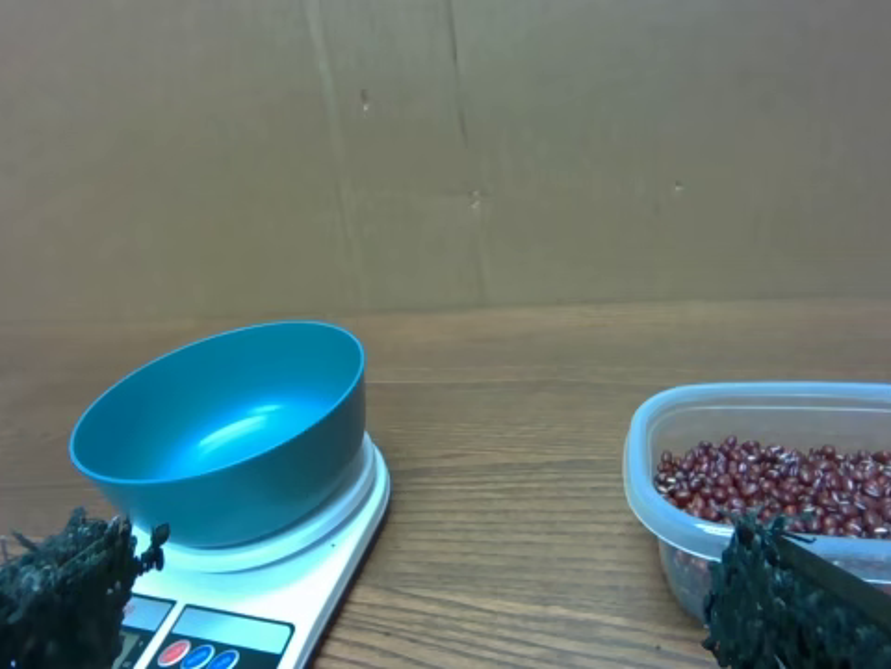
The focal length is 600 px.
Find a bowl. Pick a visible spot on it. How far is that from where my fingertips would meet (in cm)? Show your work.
Where the fingertips would meet: pixel (431, 553), depth: about 9.5 cm
Bowl: pixel (218, 443), depth: about 41.0 cm
Forward = object depth - fingertip depth = 41.0 - 9.5 = 31.5 cm
Right of the fingertips: about -14.6 cm
Down from the fingertips: about 4.1 cm
Total distance = sqrt(forward^2 + right^2 + down^2) = sqrt(31.5^2 + (-14.6)^2 + 4.1^2) = 35.0 cm
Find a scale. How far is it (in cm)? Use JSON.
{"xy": [234, 610], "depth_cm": 30.4}
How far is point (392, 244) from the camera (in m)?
0.66
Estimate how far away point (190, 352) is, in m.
0.41
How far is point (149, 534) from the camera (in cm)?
33.6
